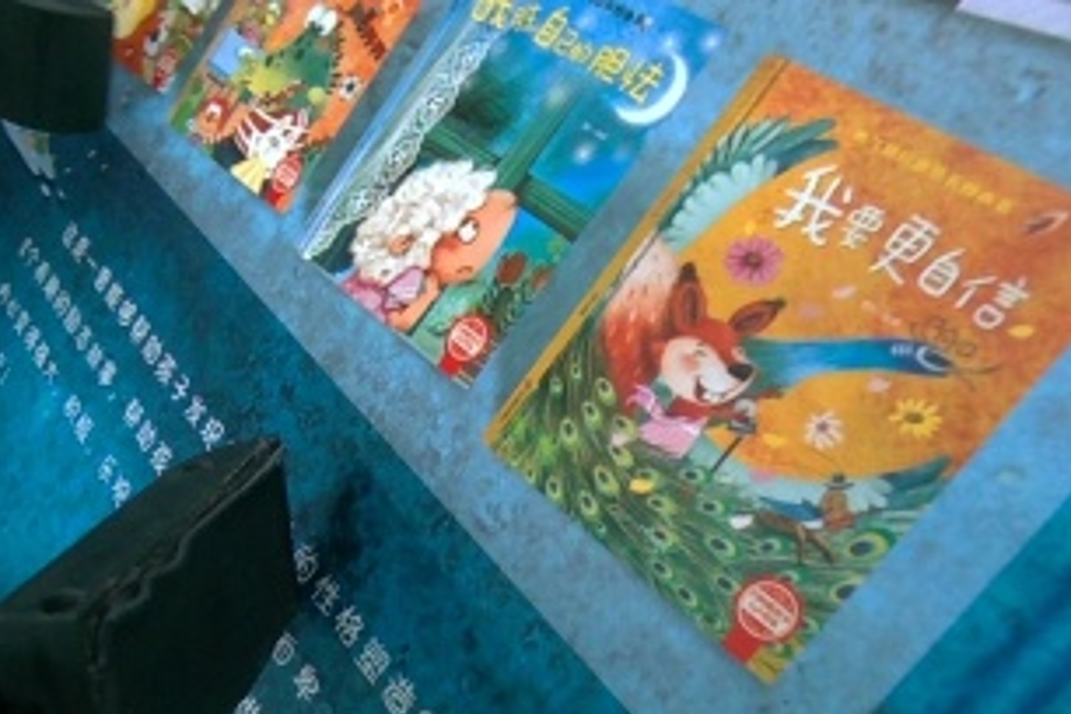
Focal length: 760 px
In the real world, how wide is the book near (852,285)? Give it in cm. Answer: Approx. 5.8 cm.
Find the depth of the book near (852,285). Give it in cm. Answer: Approx. 8.2 cm.
